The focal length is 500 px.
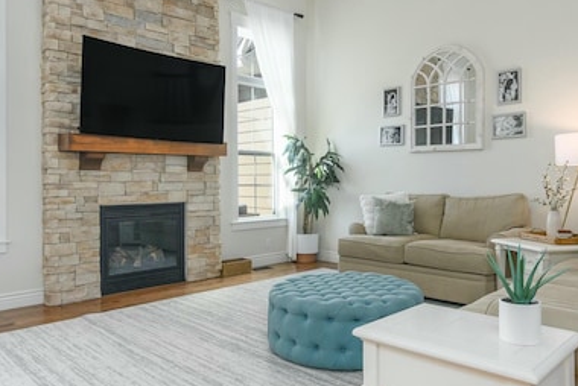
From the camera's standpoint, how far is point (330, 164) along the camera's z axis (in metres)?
6.26

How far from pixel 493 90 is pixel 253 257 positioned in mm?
3374

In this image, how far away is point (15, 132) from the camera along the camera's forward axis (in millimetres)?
4419

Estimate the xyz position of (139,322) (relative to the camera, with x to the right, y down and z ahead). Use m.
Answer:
(-1.13, 0.98, 3.94)

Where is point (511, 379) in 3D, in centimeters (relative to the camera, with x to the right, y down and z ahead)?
(59, 49, 133)

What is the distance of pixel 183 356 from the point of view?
10.5ft

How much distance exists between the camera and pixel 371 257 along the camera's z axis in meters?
4.86

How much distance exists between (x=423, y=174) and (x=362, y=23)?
2061mm

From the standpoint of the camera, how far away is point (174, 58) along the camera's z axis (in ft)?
16.8

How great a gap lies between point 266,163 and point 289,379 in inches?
157

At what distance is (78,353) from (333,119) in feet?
13.7

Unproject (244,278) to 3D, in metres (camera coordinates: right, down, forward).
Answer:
(-0.48, 0.93, 5.57)

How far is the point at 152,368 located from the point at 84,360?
18.3 inches

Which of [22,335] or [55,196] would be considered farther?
[55,196]

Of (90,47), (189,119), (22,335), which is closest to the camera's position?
(22,335)

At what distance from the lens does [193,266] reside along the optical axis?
5513 millimetres

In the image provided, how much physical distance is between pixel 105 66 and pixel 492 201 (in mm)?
3833

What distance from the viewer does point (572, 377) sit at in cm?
158

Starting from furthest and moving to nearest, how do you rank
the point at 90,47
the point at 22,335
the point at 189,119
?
the point at 189,119, the point at 90,47, the point at 22,335

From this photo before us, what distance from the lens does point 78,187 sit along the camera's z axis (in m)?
4.67

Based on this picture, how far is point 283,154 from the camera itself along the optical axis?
6463mm

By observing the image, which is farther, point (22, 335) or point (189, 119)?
point (189, 119)
